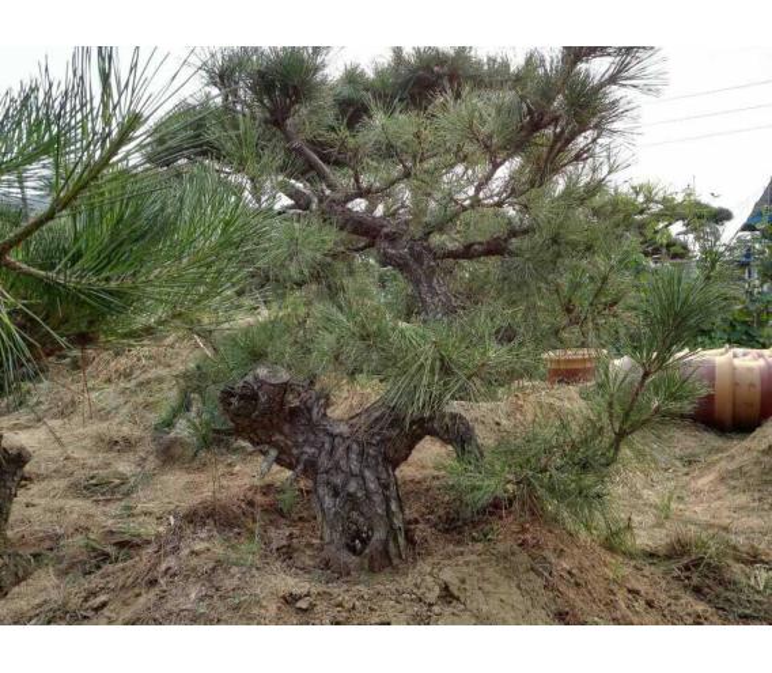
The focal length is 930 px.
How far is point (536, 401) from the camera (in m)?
3.41
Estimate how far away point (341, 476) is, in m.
3.31
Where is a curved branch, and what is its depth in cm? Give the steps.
Location: (484, 246)
Edge pixels: (438, 259), (532, 230)
Apparent size = √((532 − 438)² + (259 − 230)²) = 98 px
Real size ≈ 42.0 cm
Depth = focal length × real size ÷ apparent size = 930 × 42.0 ÷ 98 = 398.6 cm
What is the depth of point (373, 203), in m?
4.25
